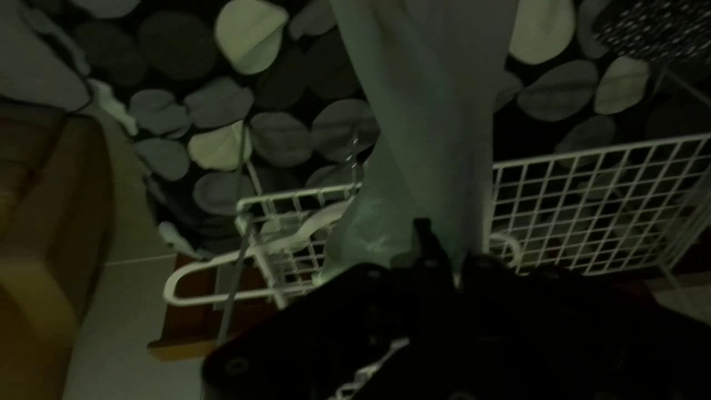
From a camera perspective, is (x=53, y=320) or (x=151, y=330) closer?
(x=53, y=320)

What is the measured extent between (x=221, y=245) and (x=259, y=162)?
0.717ft

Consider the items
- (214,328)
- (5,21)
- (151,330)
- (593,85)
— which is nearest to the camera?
(593,85)

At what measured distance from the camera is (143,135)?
0.533 m

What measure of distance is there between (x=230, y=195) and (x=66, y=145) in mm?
944

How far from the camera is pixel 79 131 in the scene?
1.308 m

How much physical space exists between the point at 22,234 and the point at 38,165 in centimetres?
24.0

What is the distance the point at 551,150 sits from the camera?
0.615 meters

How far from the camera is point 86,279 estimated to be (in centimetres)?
134.6

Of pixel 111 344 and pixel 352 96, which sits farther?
pixel 111 344

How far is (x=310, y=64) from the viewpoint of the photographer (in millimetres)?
466

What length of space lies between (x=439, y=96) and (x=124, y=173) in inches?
66.02

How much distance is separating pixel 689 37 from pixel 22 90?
1570 millimetres

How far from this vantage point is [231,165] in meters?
0.582

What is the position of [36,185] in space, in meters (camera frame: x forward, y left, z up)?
(1.134, 0.893, 0.045)

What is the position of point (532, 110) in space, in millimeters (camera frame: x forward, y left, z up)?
(554, -237, 124)

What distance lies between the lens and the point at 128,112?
50.2 cm

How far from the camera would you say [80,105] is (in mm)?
1294

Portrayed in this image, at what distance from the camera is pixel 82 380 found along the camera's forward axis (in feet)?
4.490

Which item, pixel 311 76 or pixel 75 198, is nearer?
pixel 311 76

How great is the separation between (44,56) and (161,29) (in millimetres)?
1030

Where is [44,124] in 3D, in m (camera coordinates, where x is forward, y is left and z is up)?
(1.229, 0.944, 0.233)

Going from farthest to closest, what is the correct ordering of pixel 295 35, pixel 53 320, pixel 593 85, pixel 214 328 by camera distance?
1. pixel 53 320
2. pixel 214 328
3. pixel 593 85
4. pixel 295 35
